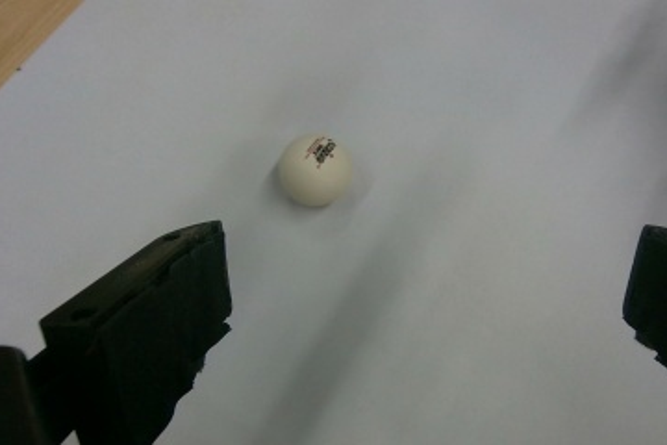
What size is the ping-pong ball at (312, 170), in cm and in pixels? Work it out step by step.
Actual size ~ 3.8 cm
Opposite edges: (278, 170), (351, 170)
Size in pixels = 351 - 278 = 73 px
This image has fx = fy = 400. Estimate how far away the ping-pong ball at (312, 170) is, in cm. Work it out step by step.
Distance = focal length * actual size / size in pixels = 400 * 3.8 / 73 = 20.8 cm
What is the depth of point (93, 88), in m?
0.25
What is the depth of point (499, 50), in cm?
27.3
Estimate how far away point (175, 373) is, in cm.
7.1
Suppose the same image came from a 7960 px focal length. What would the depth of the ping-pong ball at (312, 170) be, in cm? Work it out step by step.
Distance = focal length * actual size / size in pixels = 7960 * 3.8 / 73 = 414.4 cm
